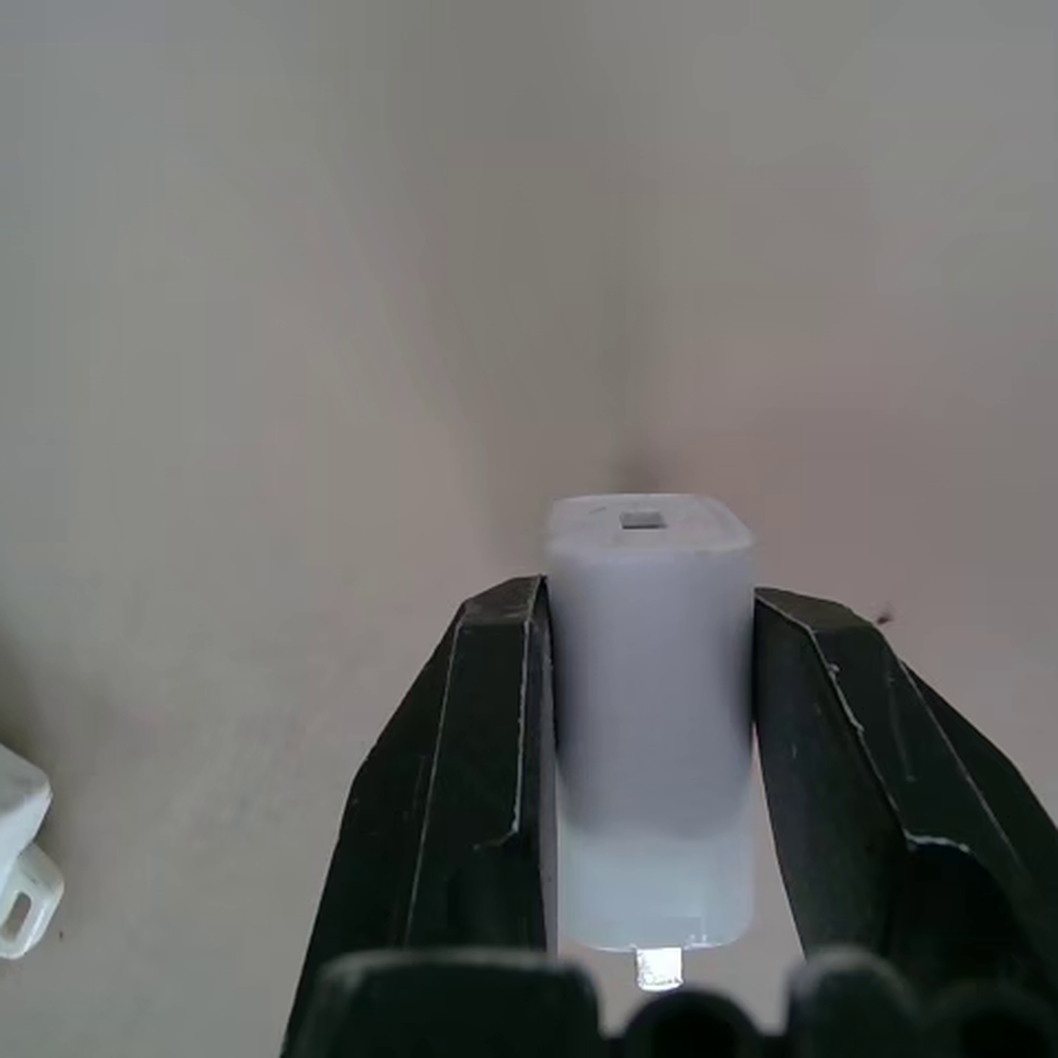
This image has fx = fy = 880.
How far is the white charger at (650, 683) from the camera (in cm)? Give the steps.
Physical size ≈ 5.1 cm
Opposite edges: (650, 494), (650, 948)
Apparent size = 948 - 494 = 454 px
Distance from the camera = focal length × physical size / apparent size = 880 × 5.1 / 454 = 9.9 cm
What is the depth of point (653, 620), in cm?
8.9
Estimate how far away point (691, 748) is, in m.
0.092
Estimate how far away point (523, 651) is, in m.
0.078
